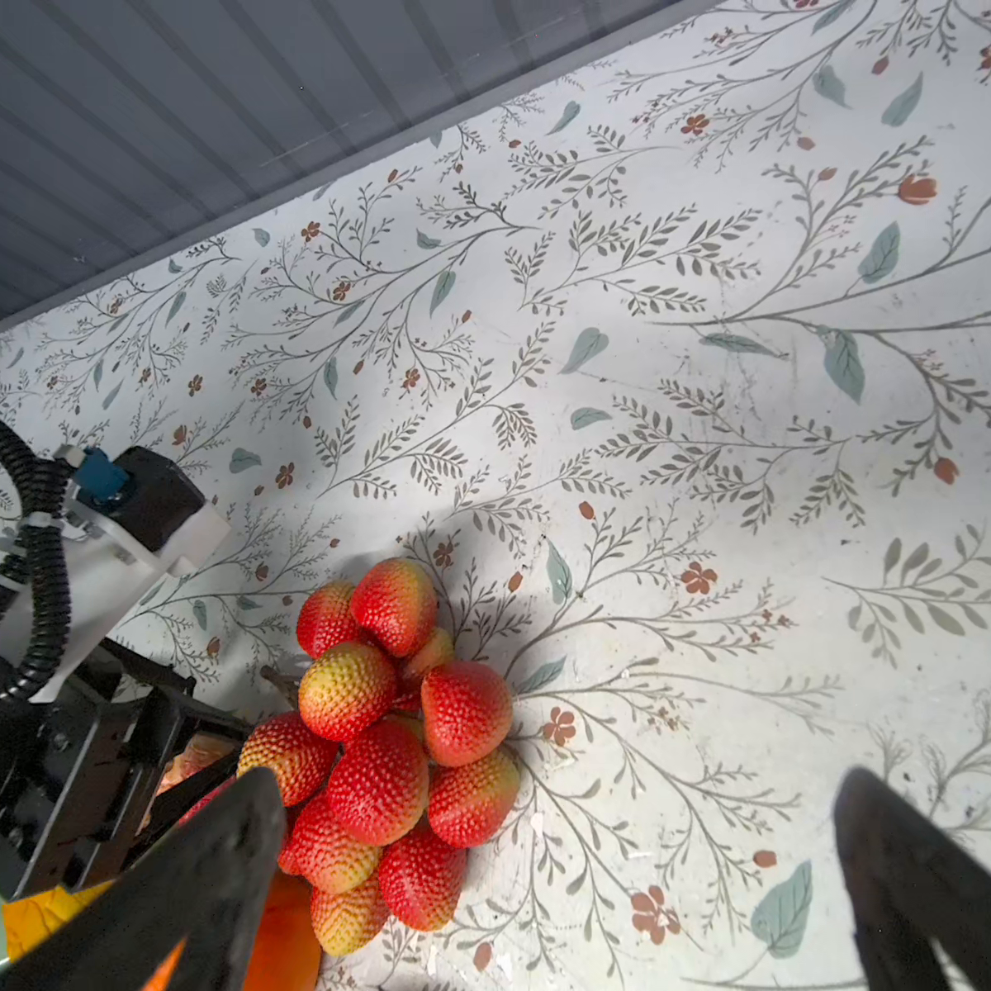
Q: Lateral shift needed to align the end effector with the red-green strawberry-like fruit at pixel <465, 693>?
(A) left: 3.7 cm
(B) right: 3.7 cm
A: (A)
Q: After a 7 cm push forward along its pointing axis, is the end effector still shy of the red-green strawberry-like fruit at pixel <465, 693>?
(A) No
(B) Yes
A: (B)
